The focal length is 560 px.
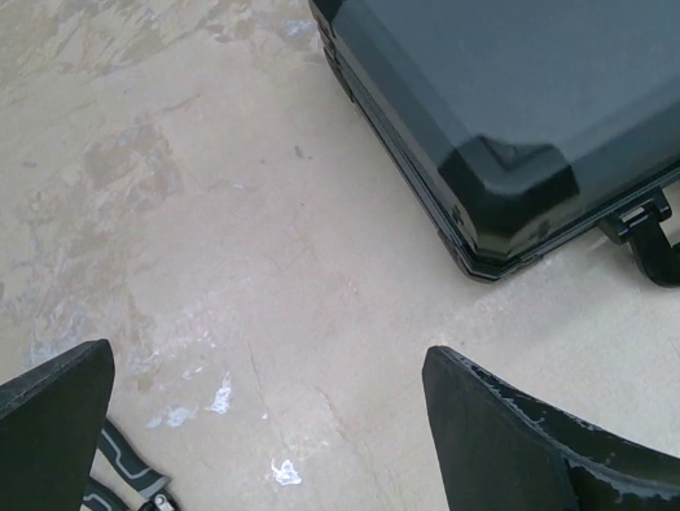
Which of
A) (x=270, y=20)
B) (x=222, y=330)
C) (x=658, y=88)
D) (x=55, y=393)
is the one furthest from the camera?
(x=270, y=20)

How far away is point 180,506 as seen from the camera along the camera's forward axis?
38.8 cm

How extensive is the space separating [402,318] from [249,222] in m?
0.136

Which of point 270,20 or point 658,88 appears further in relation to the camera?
point 270,20

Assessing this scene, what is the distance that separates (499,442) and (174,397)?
351mm

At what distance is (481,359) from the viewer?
382mm

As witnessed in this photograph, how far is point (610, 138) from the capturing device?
28.0 cm

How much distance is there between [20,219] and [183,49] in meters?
0.201

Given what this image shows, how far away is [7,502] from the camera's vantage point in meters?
0.088

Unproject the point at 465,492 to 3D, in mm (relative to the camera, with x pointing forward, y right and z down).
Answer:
(114, 25, 48)

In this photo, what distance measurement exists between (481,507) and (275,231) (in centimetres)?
33.1

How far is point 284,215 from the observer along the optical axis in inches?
16.61

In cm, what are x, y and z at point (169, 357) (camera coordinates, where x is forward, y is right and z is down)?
(41.2, -13.0, 7.7)

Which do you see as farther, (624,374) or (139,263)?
(139,263)

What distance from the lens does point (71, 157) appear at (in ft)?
1.510

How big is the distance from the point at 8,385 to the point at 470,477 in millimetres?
92

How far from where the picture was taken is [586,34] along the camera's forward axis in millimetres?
298

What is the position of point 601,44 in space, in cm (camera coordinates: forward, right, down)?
(29.5, 13.2, -10.7)

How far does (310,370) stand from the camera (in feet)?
1.299

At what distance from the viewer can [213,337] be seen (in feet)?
1.346

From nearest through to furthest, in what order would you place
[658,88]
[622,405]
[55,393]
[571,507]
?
1. [571,507]
2. [55,393]
3. [658,88]
4. [622,405]

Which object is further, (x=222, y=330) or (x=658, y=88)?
(x=222, y=330)

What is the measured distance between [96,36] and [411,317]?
0.367 metres
